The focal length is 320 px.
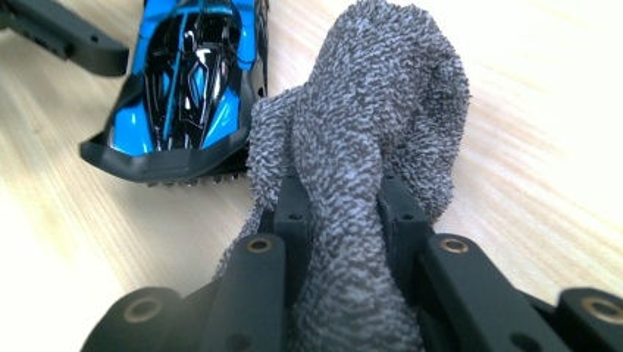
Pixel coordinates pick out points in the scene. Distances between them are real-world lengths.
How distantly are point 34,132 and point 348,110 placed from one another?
186 mm

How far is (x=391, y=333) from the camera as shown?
0.060 metres

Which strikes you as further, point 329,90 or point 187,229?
point 187,229

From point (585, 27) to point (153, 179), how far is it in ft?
0.760

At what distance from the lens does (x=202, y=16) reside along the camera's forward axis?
0.524 feet

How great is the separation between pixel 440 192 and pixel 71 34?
15.1 cm

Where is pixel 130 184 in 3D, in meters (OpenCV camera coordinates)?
(-0.086, 0.004, 0.152)

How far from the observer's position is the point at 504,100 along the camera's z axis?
0.156 meters

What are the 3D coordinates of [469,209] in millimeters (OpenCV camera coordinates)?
(67, 14, 133)

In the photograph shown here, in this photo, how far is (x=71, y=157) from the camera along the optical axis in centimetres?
16.3

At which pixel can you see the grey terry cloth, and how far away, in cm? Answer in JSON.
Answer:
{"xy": [368, 147], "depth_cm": 7.4}

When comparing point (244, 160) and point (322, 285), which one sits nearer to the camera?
point (322, 285)

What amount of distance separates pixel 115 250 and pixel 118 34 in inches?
5.80

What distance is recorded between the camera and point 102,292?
0.426 feet

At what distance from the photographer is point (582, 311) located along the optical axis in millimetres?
52

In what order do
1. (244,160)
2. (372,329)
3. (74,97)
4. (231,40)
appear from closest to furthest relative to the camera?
(372,329) < (244,160) < (231,40) < (74,97)

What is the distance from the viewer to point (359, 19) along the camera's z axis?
0.270ft

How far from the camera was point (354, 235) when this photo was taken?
67mm
